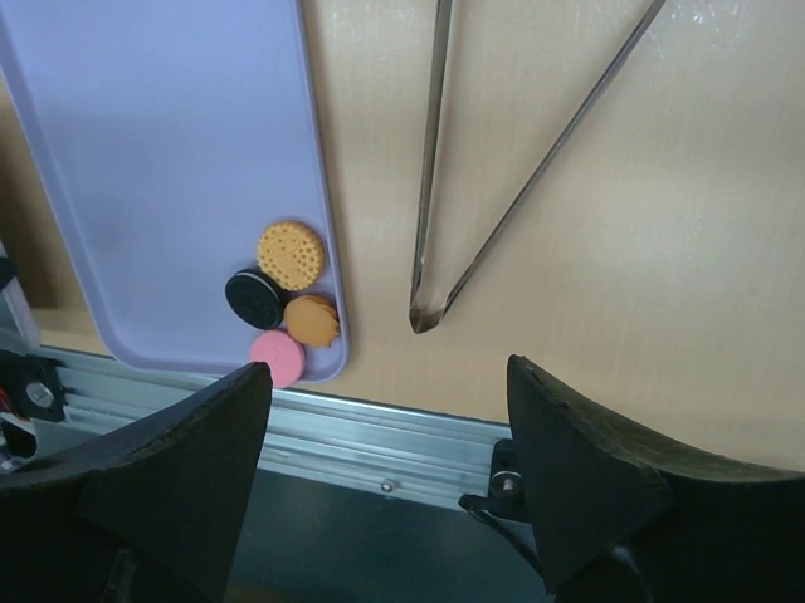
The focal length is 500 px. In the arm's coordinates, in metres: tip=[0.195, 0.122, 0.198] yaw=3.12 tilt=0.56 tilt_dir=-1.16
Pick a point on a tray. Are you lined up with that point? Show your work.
Tray: pixel (166, 113)
Going straight down, the gripper lands at: (469, 235)
Offset right in the picture ≈ -0.200 m
Offset up in the picture ≈ 0.074 m
Picture right, in the arm's axes = (cos(yaw), sin(yaw)) = (cos(3.12), sin(3.12)) = (-1.000, 0.022)
Picture up, in the arm's axes = (-sin(yaw), cos(yaw)) = (-0.022, -1.000)
Move = offset right × picture right + offset up × picture up = -0.200 × (-1.000, 0.022) + 0.074 × (-0.022, -1.000) = (0.198, -0.078) m
Target = tip + move = (0.195, 0.122) + (0.198, -0.078) = (0.393, 0.044) m
Length of the move = √(0.198² + (-0.078)²) = 0.213 m
Lined up (within 0.02 m)? 0.213 ≥ 0.02, so no
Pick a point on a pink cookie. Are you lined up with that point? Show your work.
Pink cookie: pixel (274, 348)
Going straight down, the gripper lands at: (469, 235)
Offset right in the picture ≈ -0.139 m
Offset up in the picture ≈ -0.090 m
Picture right, in the arm's axes = (cos(yaw), sin(yaw)) = (cos(3.12), sin(3.12)) = (-1.000, 0.022)
Picture up, in the arm's axes = (-sin(yaw), cos(yaw)) = (-0.022, -1.000)
Move = offset right × picture right + offset up × picture up = -0.139 × (-1.000, 0.022) + (-0.090) × (-0.022, -1.000) = (0.141, 0.087) m
Target = tip + move = (0.195, 0.122) + (0.141, 0.087) = (0.336, 0.209) m
Length of the move = √(0.141² + 0.087²) = 0.166 m
Lined up (within 0.02 m)? 0.166 ≥ 0.02, so no
